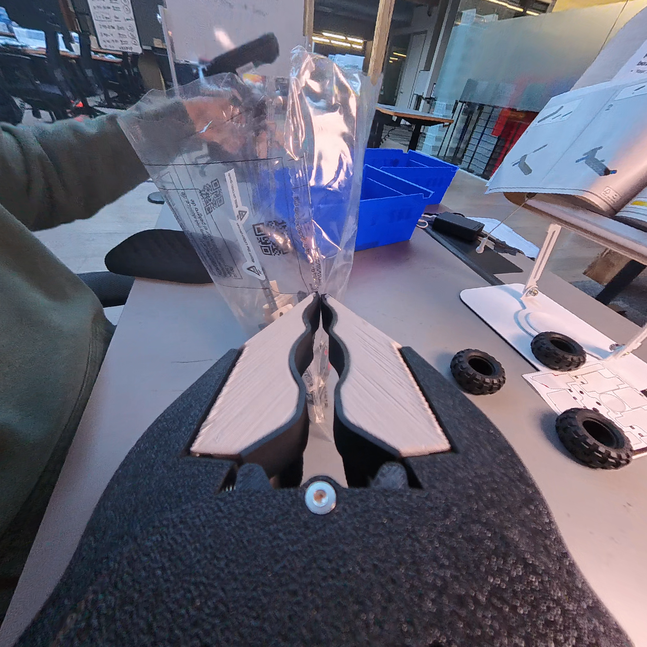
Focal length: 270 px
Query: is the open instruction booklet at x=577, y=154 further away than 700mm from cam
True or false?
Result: false
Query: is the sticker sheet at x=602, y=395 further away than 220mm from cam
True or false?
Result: true
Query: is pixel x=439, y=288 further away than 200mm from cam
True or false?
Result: true
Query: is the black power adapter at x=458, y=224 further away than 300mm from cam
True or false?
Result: true
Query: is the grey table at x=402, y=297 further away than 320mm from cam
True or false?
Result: true
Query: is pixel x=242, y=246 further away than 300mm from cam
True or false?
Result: false
